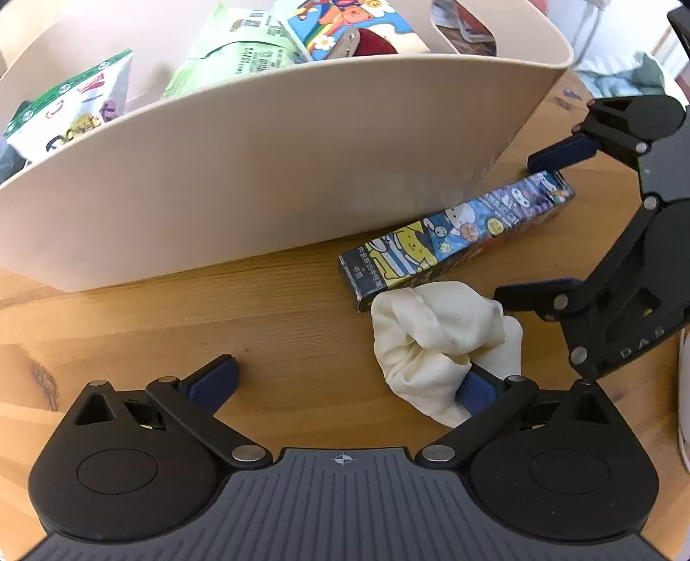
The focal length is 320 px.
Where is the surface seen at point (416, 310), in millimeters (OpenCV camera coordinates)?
(27, 8, 125)

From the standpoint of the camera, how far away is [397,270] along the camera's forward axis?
5.96 inches

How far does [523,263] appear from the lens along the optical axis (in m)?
0.18

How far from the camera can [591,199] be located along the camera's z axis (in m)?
0.20

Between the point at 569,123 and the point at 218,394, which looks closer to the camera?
the point at 218,394

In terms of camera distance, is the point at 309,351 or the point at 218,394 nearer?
the point at 218,394

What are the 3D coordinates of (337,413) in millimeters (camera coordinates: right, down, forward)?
(-5, 64, 160)

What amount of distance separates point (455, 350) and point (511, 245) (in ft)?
0.35

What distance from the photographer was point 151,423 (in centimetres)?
8.1

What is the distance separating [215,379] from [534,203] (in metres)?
0.19

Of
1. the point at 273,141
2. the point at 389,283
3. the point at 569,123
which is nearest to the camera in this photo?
the point at 273,141

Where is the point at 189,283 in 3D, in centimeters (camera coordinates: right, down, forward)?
(-9.3, -0.5, 17.4)

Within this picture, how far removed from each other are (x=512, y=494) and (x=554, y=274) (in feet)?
0.59

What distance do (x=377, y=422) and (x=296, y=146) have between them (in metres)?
0.14

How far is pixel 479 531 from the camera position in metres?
0.04

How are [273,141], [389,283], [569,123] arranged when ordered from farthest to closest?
[569,123], [389,283], [273,141]

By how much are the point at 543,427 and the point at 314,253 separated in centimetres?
14.6

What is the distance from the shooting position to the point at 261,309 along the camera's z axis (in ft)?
0.57

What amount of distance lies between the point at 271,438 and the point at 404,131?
15.7 cm

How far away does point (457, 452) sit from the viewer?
6.2 centimetres

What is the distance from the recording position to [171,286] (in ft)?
0.57

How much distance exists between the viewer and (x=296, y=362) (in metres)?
0.17
